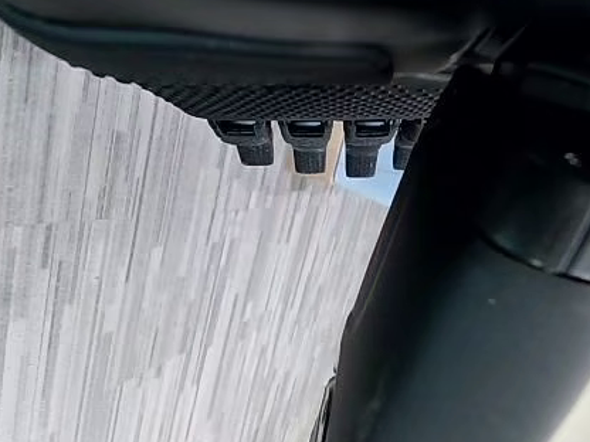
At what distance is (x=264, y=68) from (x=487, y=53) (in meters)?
0.031

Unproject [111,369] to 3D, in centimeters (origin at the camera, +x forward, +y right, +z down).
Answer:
(107.4, -42.6, 34.5)

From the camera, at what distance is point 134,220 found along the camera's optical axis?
0.978 metres

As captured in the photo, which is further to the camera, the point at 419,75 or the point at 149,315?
the point at 149,315

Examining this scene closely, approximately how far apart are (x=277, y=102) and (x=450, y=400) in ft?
0.217

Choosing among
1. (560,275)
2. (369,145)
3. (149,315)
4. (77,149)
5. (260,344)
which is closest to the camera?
(560,275)

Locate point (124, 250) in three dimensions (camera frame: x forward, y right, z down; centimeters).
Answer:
(98.6, -37.0, 6.2)

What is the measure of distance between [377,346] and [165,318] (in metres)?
1.199

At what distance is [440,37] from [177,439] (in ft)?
5.269

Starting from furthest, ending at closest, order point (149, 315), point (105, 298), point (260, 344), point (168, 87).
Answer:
point (260, 344)
point (149, 315)
point (105, 298)
point (168, 87)

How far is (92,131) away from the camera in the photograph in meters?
0.821

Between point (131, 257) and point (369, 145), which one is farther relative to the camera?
point (131, 257)

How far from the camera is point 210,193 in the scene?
118.0cm

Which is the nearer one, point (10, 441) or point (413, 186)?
point (413, 186)

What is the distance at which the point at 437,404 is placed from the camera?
6.5cm

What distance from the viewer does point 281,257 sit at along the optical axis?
1.679 meters

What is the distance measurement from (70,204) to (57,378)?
380mm

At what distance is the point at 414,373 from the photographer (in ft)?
0.210

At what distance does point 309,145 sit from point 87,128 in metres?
0.756

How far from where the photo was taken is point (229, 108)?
0.099 metres

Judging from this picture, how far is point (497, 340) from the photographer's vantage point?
0.058m

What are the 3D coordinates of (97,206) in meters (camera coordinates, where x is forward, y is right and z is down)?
(0.888, -0.385, -0.031)

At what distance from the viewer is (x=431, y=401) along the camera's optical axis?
2.57 inches
